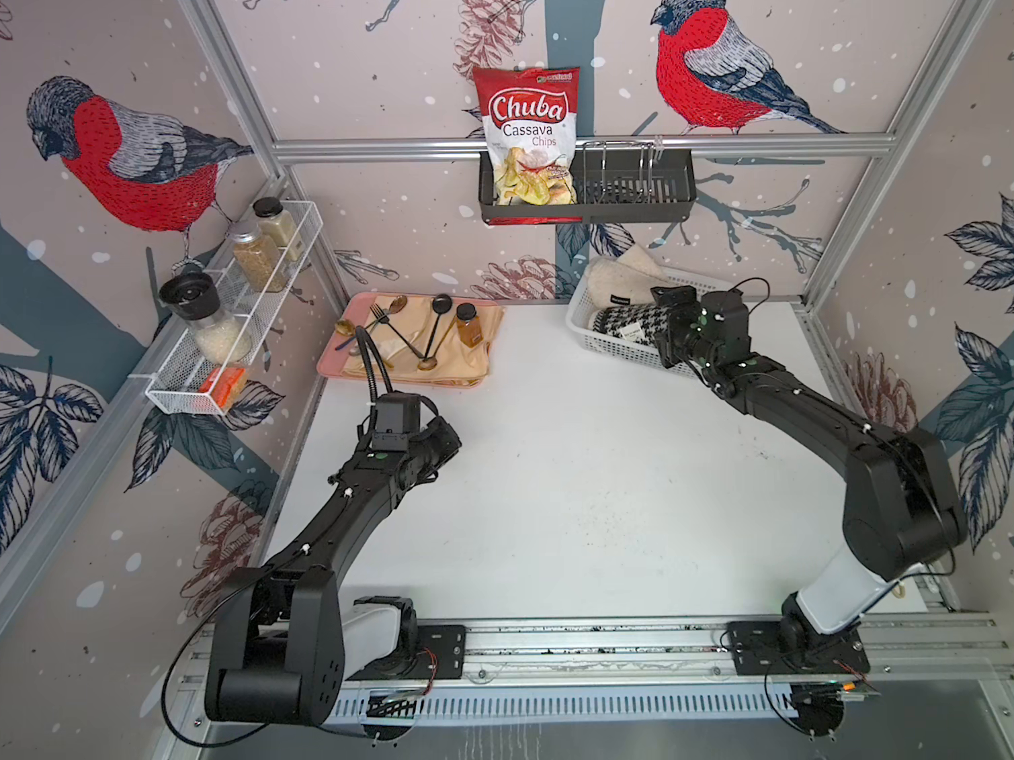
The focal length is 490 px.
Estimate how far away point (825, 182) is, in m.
1.063
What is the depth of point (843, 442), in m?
0.508
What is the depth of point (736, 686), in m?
0.721
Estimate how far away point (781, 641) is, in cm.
73.0
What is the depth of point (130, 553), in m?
0.655
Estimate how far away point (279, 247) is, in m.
0.816
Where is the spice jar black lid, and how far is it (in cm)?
(274, 223), 81.6 cm
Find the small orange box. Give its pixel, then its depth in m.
(222, 385), 0.668 m
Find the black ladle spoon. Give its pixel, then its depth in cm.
(442, 304), 121.6 cm
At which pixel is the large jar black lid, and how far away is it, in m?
(193, 297), 0.647 m
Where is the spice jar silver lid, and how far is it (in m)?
(259, 258), 0.763 m
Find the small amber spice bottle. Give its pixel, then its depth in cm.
(470, 333), 109.9 cm
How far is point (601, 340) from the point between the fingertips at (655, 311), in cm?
18.0
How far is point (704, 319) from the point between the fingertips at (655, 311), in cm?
19.9
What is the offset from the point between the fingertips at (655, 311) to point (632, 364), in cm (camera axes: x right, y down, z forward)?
-1.4, 10.6, 17.6
